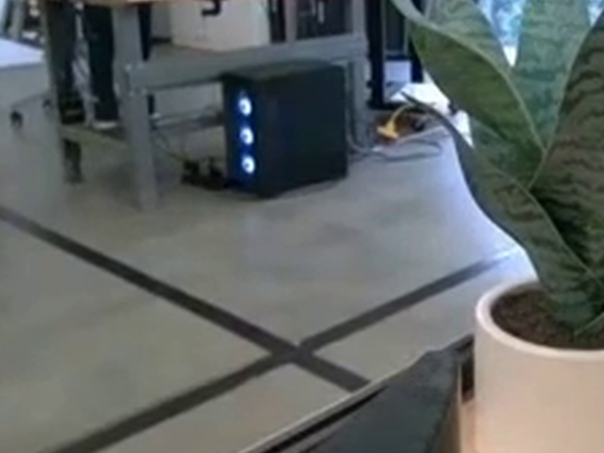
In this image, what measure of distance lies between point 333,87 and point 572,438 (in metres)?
3.341

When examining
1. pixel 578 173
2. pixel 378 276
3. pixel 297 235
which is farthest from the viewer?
pixel 297 235

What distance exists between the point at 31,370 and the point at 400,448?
247.0 cm

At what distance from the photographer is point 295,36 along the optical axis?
4.175m

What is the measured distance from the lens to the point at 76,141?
4005 millimetres

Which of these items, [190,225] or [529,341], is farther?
[190,225]

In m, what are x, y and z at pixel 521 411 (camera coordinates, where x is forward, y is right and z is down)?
(0.380, 0.098, 0.083)

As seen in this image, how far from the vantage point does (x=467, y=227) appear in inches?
127.32

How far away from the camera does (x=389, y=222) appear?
10.971 ft

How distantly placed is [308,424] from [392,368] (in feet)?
6.121

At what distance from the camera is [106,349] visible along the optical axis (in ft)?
8.201

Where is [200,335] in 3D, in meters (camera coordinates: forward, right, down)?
(2.543, -0.272, 0.307)

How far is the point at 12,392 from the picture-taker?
2.320m

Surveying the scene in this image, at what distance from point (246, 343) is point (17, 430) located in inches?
23.96

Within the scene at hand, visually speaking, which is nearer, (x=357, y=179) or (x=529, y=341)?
(x=529, y=341)

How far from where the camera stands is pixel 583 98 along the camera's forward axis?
0.303 meters

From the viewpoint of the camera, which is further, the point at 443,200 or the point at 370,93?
the point at 370,93

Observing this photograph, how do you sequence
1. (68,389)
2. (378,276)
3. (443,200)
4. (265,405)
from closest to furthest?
(265,405), (68,389), (378,276), (443,200)

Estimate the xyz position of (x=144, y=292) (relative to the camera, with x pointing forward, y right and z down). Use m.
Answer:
(2.846, -0.475, 0.206)

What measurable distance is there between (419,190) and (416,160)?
1.500 feet

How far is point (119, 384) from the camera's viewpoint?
2.313 meters

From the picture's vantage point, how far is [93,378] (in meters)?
2.357

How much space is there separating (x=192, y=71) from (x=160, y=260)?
83.5cm
